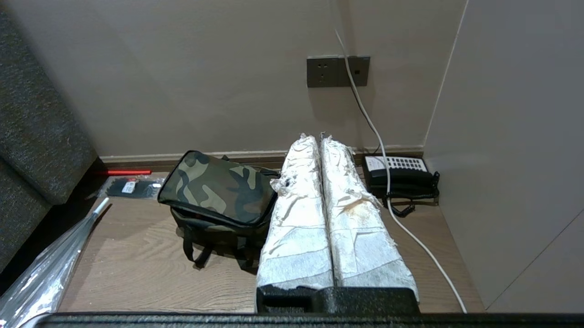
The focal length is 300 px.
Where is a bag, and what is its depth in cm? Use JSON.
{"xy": [219, 192], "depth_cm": 79.2}
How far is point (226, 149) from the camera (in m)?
1.069
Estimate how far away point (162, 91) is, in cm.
90.4
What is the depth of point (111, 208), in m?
1.007
